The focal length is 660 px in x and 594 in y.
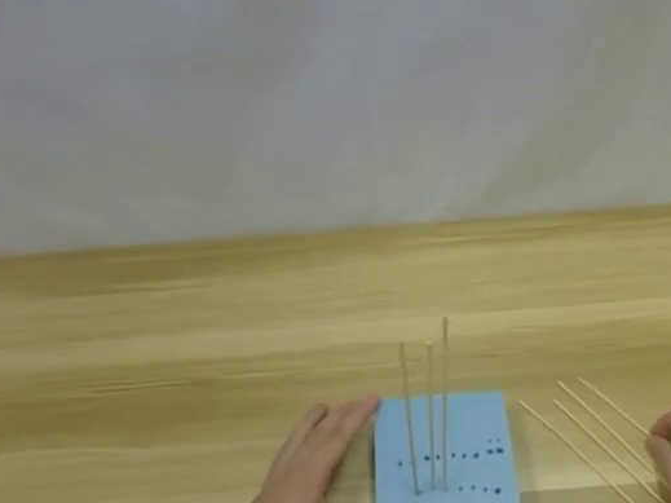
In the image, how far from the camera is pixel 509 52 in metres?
0.54

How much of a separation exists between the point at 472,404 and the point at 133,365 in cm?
31.1

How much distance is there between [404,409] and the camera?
496mm

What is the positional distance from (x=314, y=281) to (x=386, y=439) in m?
0.21

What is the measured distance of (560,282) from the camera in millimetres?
590

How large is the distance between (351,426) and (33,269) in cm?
40.9

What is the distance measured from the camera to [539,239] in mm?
627

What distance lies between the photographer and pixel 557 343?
55.6 cm

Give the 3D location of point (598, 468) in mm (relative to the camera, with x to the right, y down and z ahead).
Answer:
(199, 182, 490)

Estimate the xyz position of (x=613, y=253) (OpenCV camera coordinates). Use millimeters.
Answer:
(265, 3, 603)

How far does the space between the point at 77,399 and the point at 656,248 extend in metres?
0.54

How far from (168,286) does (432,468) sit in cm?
34.0

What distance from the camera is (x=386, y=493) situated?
0.46 metres

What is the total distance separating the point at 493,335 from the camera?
22.53 inches

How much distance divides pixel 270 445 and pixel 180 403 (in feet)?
0.31

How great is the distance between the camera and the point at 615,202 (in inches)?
25.08

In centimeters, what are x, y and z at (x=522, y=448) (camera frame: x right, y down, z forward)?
(14.8, 17.2, 51.7)

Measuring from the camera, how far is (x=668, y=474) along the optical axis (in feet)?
1.53
